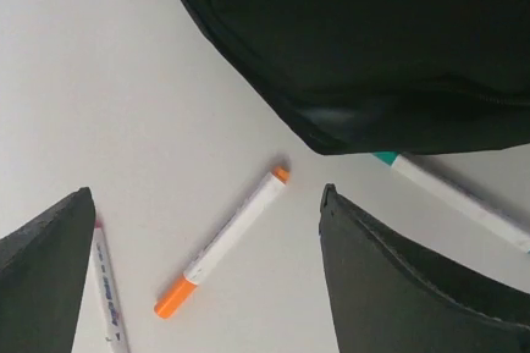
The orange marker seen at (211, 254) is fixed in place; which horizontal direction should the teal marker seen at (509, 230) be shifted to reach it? Left.
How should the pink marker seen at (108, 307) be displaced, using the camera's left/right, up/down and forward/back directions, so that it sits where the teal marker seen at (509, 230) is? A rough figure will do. 233 mm right, 61 mm up, 60 mm back.
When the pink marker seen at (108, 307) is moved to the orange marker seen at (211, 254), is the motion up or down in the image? Up.
